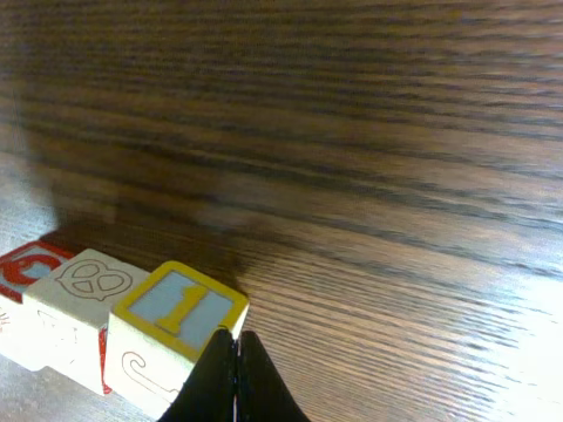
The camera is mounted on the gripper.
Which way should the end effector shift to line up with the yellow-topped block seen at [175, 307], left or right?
Left

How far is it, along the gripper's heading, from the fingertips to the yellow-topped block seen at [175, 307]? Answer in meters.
0.013 m

